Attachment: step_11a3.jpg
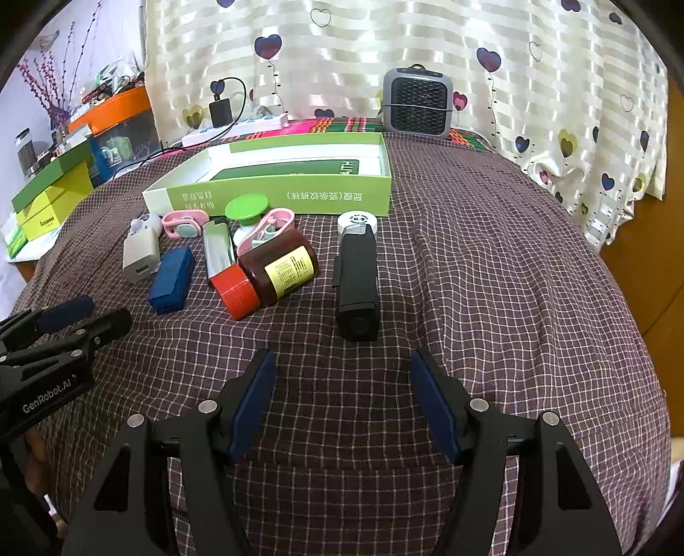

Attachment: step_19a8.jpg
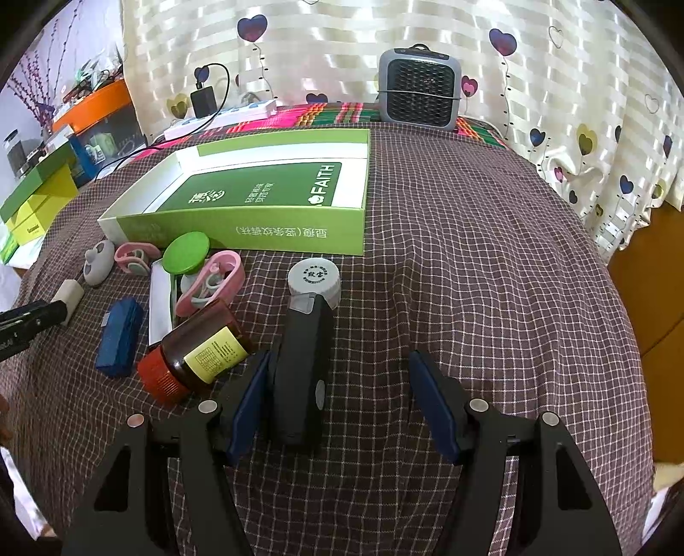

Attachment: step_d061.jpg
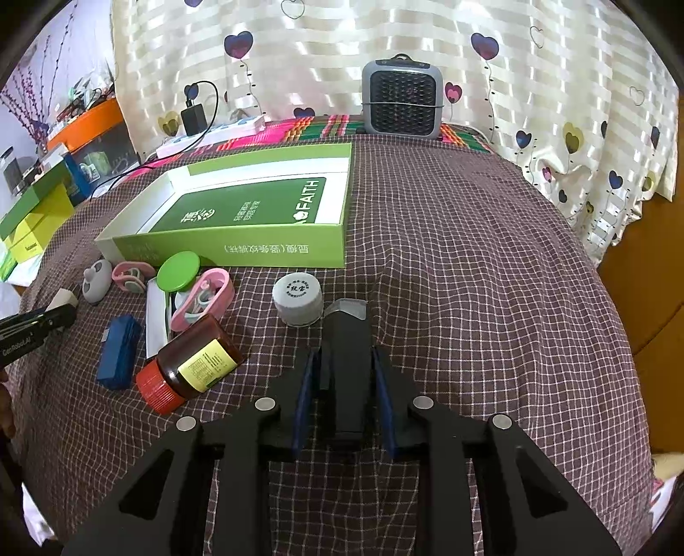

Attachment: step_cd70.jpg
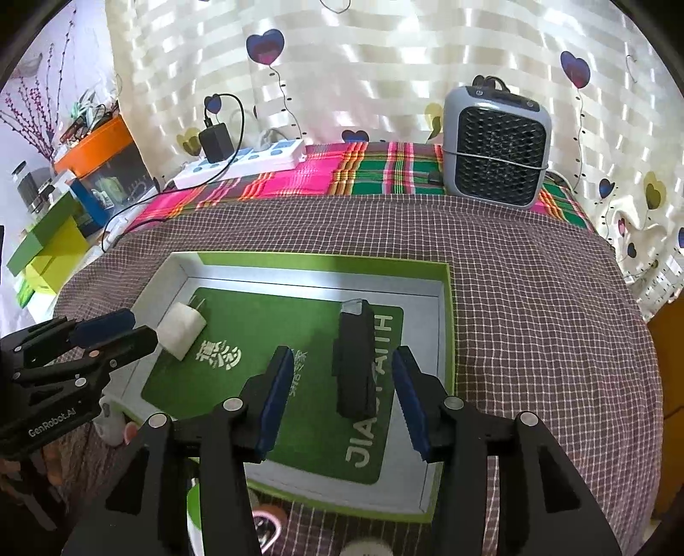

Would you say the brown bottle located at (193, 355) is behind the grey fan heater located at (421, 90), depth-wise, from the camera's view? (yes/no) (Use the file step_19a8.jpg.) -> No.
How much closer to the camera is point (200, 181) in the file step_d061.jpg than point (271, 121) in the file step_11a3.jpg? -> 7.1 inches.
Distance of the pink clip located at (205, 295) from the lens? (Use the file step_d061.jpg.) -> 5.9 inches.
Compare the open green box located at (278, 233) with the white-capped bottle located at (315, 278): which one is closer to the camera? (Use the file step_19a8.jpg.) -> The white-capped bottle.
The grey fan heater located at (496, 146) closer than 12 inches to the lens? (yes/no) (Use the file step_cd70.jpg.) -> Yes.
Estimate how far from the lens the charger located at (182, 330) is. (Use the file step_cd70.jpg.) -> 6.6 inches.
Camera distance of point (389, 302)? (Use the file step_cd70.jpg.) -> 7.1 inches.
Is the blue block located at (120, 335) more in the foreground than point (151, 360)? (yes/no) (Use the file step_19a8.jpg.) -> No.
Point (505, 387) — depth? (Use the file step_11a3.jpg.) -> 4.1 inches.
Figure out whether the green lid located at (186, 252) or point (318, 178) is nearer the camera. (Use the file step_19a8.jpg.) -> The green lid located at (186, 252).
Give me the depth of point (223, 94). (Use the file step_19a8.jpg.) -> 17.3 inches.
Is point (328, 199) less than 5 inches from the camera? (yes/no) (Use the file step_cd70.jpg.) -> No.
